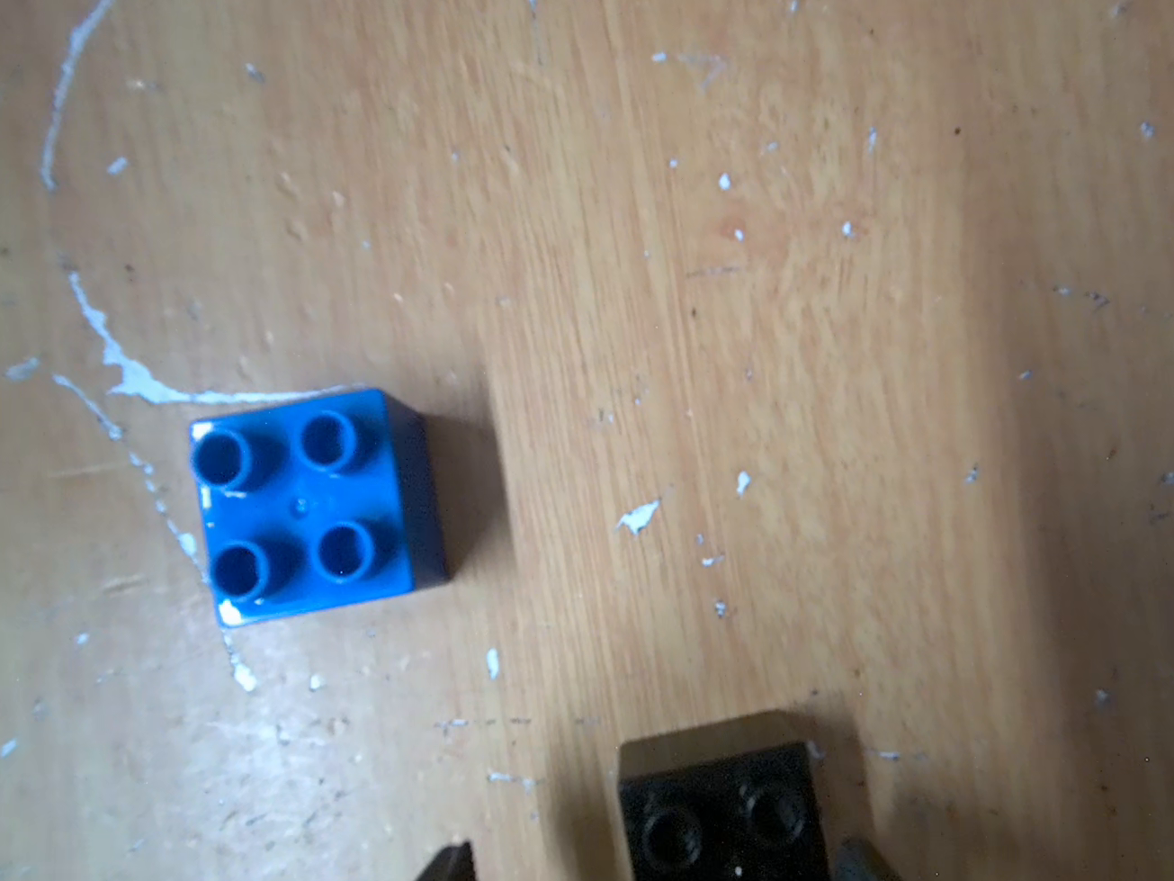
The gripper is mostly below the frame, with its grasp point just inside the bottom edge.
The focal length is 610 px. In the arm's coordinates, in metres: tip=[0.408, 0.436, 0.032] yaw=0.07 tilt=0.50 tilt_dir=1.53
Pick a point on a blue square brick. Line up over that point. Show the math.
Blue square brick: pixel (315, 507)
Going straight down, the gripper lands at: (642, 875)
Gap right in the image ≈ -0.051 m
Gap up in the image ≈ 0.054 m
Image right, in the arm's axes = (cos(yaw), sin(yaw)) = (cos(0.07), sin(0.07)) = (0.998, 0.070)
Image up, in the arm's axes = (-sin(yaw), cos(yaw)) = (-0.070, 0.998)
Move = gap right × image right + gap up × image up = -0.051 × (0.998, 0.070) + 0.054 × (-0.070, 0.998) = (-0.055, 0.050) m
Target = tip + move = (0.408, 0.436) + (-0.055, 0.050) = (0.353, 0.486) m
Distance to move = √((-0.055)² + 0.050²) = 0.074 m
Lined up before the move (within 0.02 m)? 0.074 ≥ 0.02, so no
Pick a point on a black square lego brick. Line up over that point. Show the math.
Black square lego brick: pixel (729, 867)
Going straight down, the gripper lands at: (642, 875)
Gap right in the image ≈ 0.013 m
Gap up in the image ≈ 0.001 m
Image right, in the arm's axes = (cos(yaw), sin(yaw)) = (cos(0.07), sin(0.07)) = (0.998, 0.070)
Image up, in the arm's axes = (-sin(yaw), cos(yaw)) = (-0.070, 0.998)
Move = gap right × image right + gap up × image up = 0.013 × (0.998, 0.070) + 0.001 × (-0.070, 0.998) = (0.013, 0.002) m
Target = tip + move = (0.408, 0.436) + (0.013, 0.002) = (0.421, 0.438) m
Distance to move = √(0.013² + 0.002²) = 0.013 m
Lined up before the move (within 0.02 m)? 0.013 < 0.02, so yes
